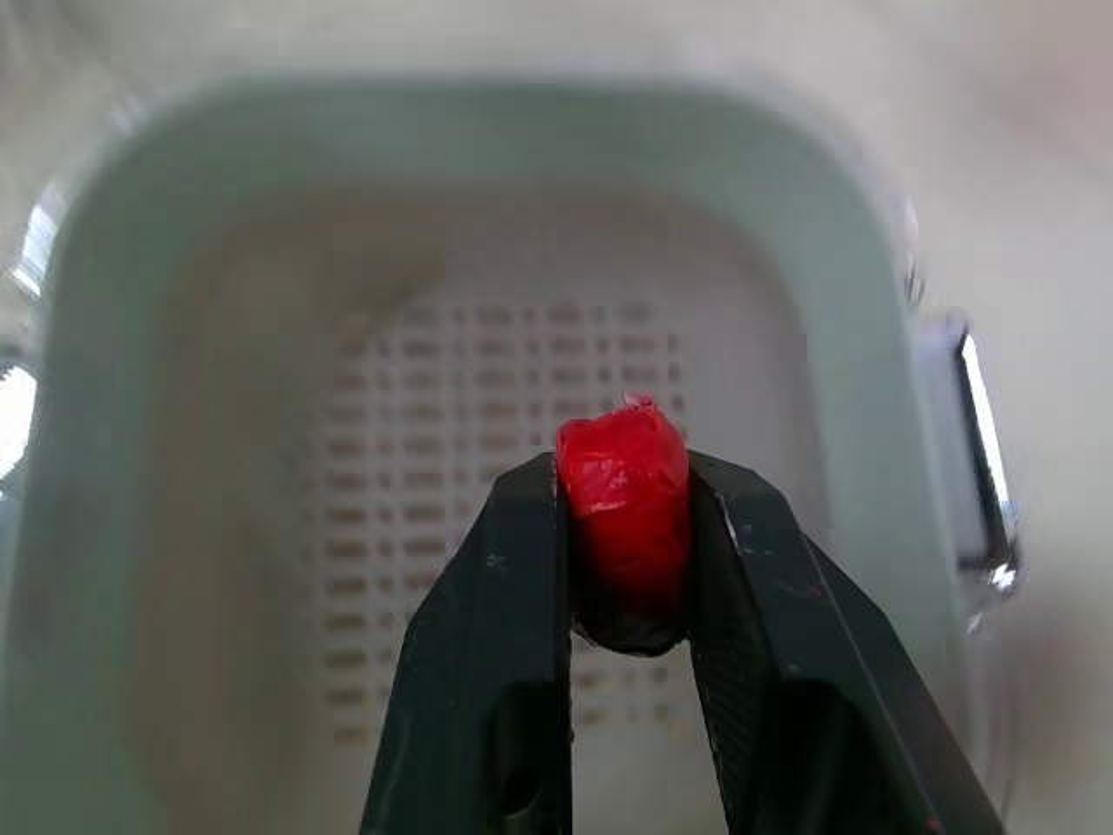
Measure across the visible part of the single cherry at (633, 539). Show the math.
Real size ≈ 2.9 cm
Endpoints: (615, 411), (650, 654)
Apparent size = sqrt((650 - 615)^2 + (654 - 411)^2) = 246 px
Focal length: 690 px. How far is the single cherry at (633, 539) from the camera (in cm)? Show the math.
Depth = focal length * real size / apparent size = 690 * 2.9 / 246 = 8.1 cm
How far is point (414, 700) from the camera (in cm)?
5.7
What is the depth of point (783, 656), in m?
0.057
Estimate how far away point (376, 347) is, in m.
0.165
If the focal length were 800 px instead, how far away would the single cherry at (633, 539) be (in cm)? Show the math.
Depth = focal length * real size / apparent size = 800 * 2.9 / 246 = 9.4 cm
